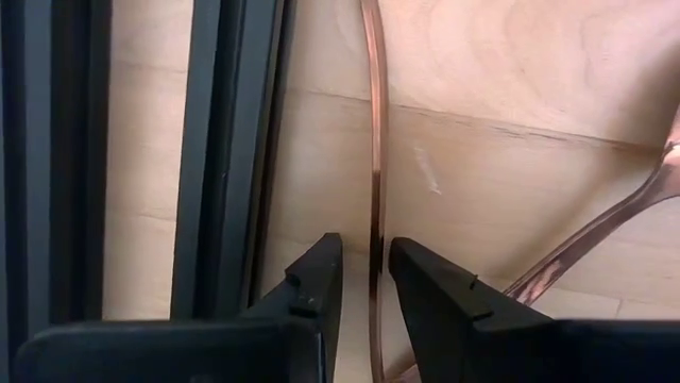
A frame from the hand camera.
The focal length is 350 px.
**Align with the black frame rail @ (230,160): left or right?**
left

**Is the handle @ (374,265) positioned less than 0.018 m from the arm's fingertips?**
yes

